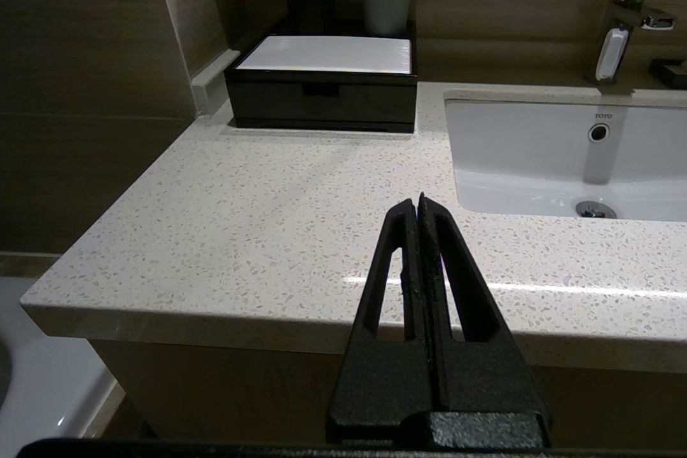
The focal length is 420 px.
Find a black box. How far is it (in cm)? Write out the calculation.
Position in the image: (282, 99)
Opposite edges: (226, 85), (416, 77)
Span in pixels = sqrt((416 - 226)**2 + (85 - 77)**2) = 190 px
Real span ~ 21.2 cm
Depth = focal length * real span / span in pixels = 420 * 21.2 / 190 = 46.9 cm
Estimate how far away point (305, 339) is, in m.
0.29
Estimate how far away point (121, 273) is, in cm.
31.1
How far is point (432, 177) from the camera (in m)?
0.42
